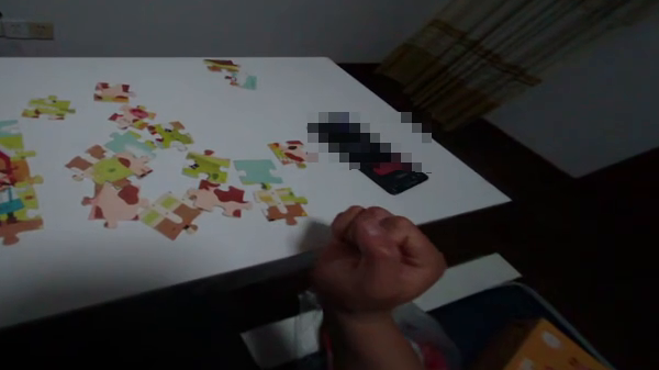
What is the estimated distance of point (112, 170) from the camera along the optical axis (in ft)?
1.02

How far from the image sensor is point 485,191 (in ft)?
1.92

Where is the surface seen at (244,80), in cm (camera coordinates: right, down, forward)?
(-12.8, -22.4, 53.3)

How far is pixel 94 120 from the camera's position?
342mm

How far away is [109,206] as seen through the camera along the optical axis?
0.29 metres

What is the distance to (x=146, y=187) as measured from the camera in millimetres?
325

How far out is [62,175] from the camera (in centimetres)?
28.2

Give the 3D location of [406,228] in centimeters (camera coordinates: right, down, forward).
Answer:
(4.9, 3.9, 30.2)

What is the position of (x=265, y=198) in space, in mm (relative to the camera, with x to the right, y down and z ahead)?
(-69, 21, 392)

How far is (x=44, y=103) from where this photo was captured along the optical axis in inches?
12.45

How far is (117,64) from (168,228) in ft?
1.19

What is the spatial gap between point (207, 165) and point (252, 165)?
0.184 feet

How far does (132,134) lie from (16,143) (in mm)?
130

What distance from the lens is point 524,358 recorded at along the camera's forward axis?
756mm

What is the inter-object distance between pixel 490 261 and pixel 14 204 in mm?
917

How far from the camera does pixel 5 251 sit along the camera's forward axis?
0.23 metres
